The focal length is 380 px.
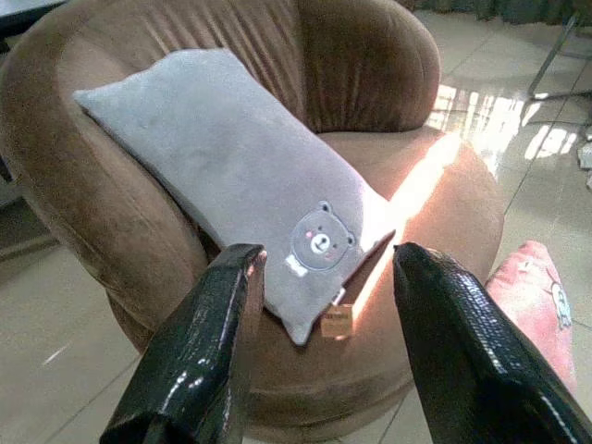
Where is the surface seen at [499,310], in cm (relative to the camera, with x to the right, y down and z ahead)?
(3.6, 1.6, 6.8)

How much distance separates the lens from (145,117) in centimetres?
46.0

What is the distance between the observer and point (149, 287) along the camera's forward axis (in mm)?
463

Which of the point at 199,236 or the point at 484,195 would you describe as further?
the point at 484,195

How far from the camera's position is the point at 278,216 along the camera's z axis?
1.512ft

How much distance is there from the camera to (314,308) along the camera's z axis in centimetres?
45.5

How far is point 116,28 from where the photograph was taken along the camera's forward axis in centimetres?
59.9

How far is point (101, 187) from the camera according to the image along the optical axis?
434 millimetres

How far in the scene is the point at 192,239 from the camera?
0.504 m

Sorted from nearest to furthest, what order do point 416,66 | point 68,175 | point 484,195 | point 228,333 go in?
point 228,333 < point 68,175 < point 484,195 < point 416,66

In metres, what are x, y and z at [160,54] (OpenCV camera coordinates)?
(-0.237, -0.286, 0.641)

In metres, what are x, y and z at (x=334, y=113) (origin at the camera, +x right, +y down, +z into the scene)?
(0.082, -0.256, 0.890)

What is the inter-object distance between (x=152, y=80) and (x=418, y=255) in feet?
1.568

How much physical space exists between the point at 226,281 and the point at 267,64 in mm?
785

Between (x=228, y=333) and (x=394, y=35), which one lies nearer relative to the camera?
(x=228, y=333)

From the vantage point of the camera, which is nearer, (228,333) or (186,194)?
(228,333)

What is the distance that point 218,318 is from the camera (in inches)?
2.58

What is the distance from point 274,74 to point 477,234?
510mm

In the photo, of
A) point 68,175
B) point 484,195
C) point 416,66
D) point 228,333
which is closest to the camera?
point 228,333

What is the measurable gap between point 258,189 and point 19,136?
28.9 centimetres

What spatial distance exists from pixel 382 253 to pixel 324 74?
466mm

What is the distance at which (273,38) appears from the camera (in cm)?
78.2

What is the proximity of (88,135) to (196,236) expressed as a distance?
0.180 metres
